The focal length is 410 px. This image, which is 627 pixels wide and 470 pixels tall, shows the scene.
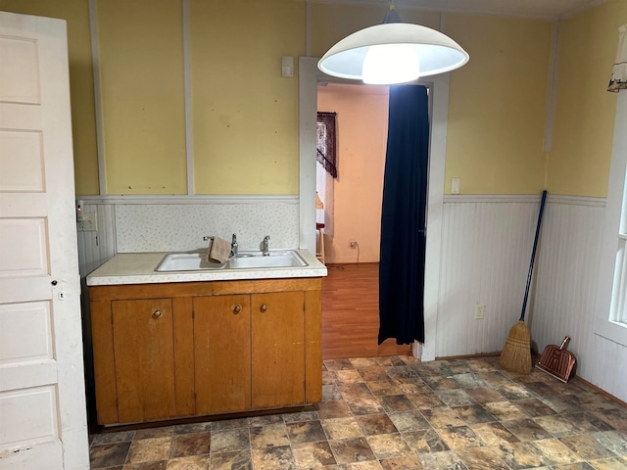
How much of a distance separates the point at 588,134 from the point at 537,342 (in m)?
1.62

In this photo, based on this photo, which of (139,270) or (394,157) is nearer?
(139,270)

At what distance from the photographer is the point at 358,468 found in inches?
77.9

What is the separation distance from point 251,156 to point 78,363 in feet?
5.11

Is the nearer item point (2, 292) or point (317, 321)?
point (2, 292)

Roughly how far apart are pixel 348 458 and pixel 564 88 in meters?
2.92

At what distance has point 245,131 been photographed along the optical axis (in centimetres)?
273

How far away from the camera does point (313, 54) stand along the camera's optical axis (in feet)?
9.08

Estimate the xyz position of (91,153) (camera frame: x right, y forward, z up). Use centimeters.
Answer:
(-137, 256, 51)

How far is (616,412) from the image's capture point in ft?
8.20

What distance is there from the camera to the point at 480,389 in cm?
276

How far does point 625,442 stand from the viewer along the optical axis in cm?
221

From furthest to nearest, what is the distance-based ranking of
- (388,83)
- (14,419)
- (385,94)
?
(385,94) → (14,419) → (388,83)

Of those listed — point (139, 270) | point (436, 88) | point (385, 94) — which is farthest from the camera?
point (385, 94)

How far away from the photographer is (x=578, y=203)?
292 centimetres

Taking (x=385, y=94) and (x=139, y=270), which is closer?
(x=139, y=270)

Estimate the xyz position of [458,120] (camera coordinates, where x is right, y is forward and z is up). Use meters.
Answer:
(1.06, 3.03, 0.84)

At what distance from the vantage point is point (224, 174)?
8.99ft

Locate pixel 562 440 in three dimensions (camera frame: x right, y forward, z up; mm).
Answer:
(1337, 2221, -1100)

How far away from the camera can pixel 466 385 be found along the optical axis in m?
2.81

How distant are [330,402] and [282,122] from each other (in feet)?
6.02

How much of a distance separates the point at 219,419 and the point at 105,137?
6.02 ft

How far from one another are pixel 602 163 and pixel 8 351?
350cm
